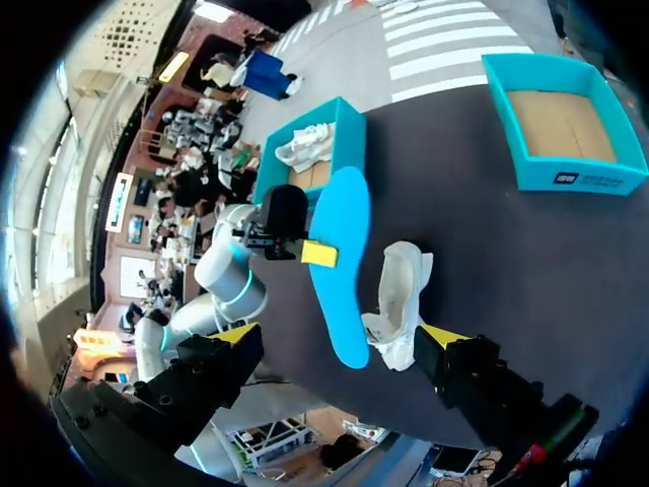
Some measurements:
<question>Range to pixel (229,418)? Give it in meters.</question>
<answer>about 0.636 meters</answer>
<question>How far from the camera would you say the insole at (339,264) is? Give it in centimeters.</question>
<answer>about 23.3 centimeters</answer>
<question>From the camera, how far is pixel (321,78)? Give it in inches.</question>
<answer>about 81.0 inches</answer>
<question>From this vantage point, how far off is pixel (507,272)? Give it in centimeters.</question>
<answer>about 33.4 centimeters</answer>
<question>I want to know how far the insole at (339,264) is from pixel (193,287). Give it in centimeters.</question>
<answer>about 254.2 centimeters</answer>
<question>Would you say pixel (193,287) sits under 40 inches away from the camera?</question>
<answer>no</answer>
